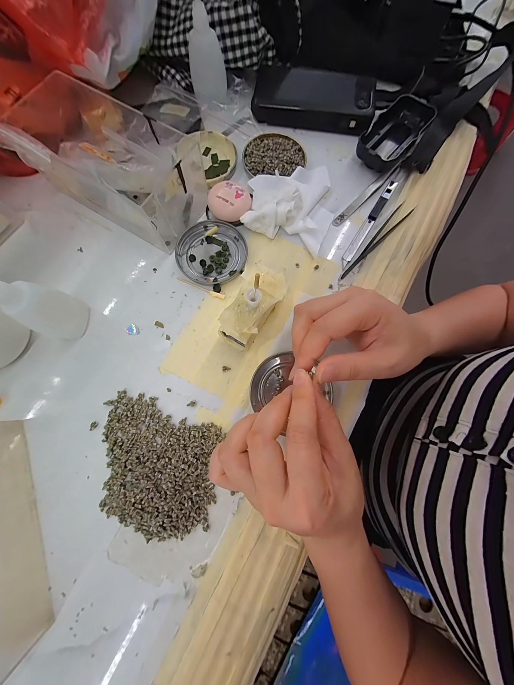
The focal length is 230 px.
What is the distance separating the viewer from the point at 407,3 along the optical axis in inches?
11.76

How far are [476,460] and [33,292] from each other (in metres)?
0.383

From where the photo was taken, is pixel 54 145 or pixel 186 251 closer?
pixel 186 251

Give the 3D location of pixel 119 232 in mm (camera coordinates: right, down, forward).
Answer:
(-164, -131, 269)

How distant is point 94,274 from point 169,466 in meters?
0.223

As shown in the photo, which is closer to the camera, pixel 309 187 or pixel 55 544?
pixel 55 544

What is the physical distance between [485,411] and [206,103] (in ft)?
1.527

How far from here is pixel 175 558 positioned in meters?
0.198

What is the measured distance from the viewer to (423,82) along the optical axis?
29.7cm

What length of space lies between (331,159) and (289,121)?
7.6 centimetres

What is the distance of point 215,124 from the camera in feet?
0.988

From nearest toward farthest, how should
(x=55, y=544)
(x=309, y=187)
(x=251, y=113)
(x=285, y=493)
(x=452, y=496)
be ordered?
(x=285, y=493) < (x=452, y=496) < (x=55, y=544) < (x=309, y=187) < (x=251, y=113)

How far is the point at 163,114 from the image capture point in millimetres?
301

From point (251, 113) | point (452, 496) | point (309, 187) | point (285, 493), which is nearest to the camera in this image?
point (285, 493)

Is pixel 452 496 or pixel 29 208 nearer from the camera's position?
pixel 452 496

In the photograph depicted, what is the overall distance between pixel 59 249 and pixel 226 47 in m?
0.318

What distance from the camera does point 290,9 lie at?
285mm

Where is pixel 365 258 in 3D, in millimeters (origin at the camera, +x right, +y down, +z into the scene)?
(126, -98, 263)

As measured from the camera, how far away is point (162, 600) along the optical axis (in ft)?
0.630

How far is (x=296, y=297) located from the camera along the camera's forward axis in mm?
253

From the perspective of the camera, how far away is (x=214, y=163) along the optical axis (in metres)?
0.293

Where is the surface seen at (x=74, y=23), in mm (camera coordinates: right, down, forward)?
(-167, -290, 206)

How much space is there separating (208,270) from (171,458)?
0.645ft
